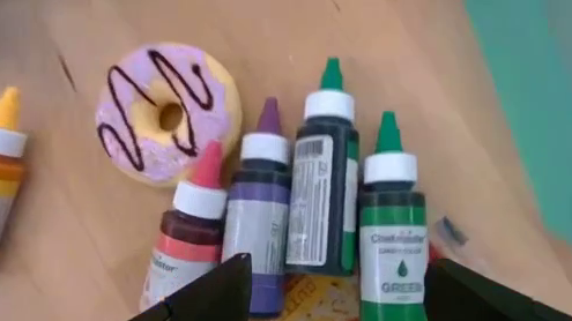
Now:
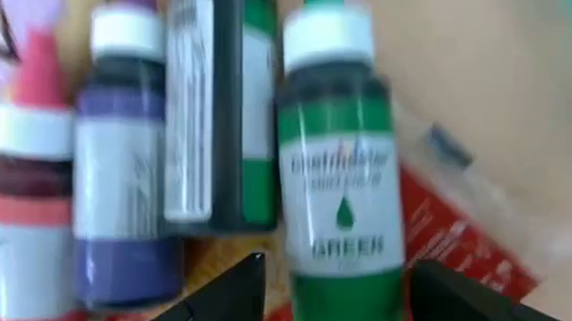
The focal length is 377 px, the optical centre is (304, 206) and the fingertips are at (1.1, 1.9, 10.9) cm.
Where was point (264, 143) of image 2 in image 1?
[351, 224]
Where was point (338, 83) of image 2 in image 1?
[399, 196]
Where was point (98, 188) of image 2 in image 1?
[245, 241]
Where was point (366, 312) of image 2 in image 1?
out of view
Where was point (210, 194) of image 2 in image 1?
[326, 251]
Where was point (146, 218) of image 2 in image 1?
[274, 262]
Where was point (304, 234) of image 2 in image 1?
[376, 278]
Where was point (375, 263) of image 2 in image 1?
[418, 298]
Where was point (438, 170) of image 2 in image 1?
[446, 245]
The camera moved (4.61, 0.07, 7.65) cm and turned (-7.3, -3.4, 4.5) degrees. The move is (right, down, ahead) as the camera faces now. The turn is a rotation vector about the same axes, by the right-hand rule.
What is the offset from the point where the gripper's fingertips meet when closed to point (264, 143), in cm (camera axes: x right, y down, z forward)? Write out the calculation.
Match in image 1: (351, 224)
Lens distortion: small
Without the rotation = (351, 224) rotated by (7.3, 3.4, -4.5) degrees = (373, 171)
Disparity in x = 373 - 264 = 109 px
Pixels from centre = 373 - 304 = 69 px
Depth = (focal length * move right - pixels from centre * move ahead) / disparity = (377 * 4.61 - 69 * 7.65) / 109 = (1737.97 - 527.85) / 109 = 1210.12 / 109 = 11.1 cm
Right of the camera = (x - centre x) * depth / focal length = (264 - 304) * 11.1 / 377 = -1.2 cm
Down from the camera = (y - centre y) * depth / focal length = (143 - 206) * 11.1 / 377 = -1.9 cm
From the fingertips = (right, down, depth) - fingertips = (-1.2, -1.9, 11.1) - (1.1, 1.9, 10.9) = (-2.3, -3.8, 0.2) cm
Between the fingers? no
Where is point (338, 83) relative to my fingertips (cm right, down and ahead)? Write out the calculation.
Match in image 1: (399, 196)
Lens distortion: small
Without the rotation = (399, 196) rotated by (7.3, 3.4, -4.5) degrees = (422, 138)
Disparity in x = 422 - 338 = 84 px
Pixels from centre = 422 - 304 = 118 px
Depth = (focal length * move right - pixels from centre * move ahead) / disparity = (377 * 4.61 - 118 * 7.65) / 84 = (1737.97 - 902.7) / 84 = 835.27 / 84 = 9.9 cm
Right of the camera = (x - centre x) * depth / focal length = (338 - 304) * 9.9 / 377 = 0.9 cm
Down from the camera = (y - centre y) * depth / focal length = (83 - 206) * 9.9 / 377 = -3.2 cm
From the fingertips = (right, down, depth) - fingertips = (0.9, -3.2, 9.9) - (1.1, 1.9, 10.9) = (-0.2, -5.1, -1.0) cm
Between the fingers? no
